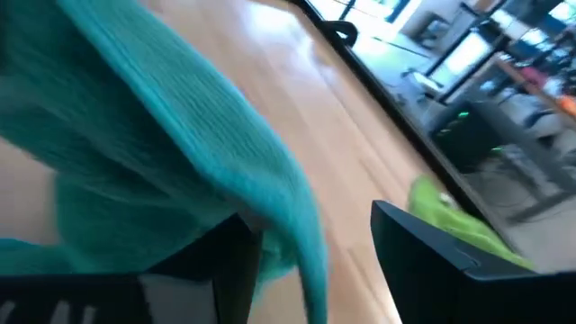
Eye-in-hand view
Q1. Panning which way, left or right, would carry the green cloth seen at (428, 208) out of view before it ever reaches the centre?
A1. left

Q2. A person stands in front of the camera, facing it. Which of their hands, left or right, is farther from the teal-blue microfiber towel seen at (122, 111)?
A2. left

